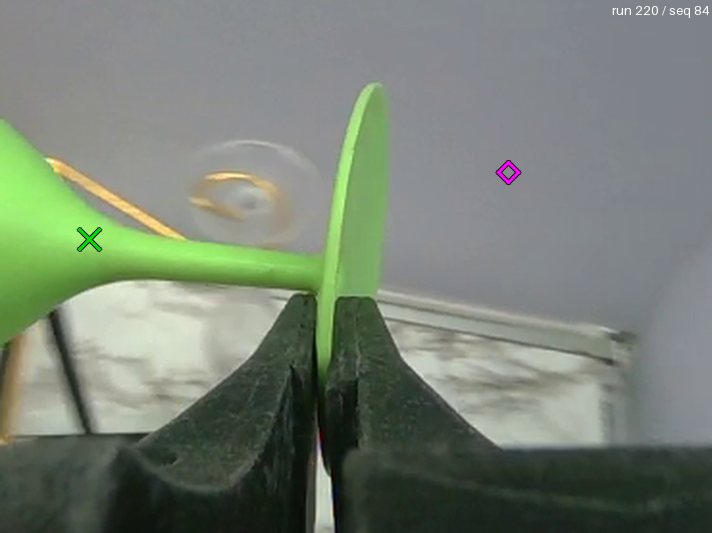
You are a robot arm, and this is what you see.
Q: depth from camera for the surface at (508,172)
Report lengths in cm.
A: 60.6 centimeters
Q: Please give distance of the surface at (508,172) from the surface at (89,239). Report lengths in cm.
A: 49.8 centimeters
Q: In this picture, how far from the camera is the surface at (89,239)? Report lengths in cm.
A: 14.5 centimeters
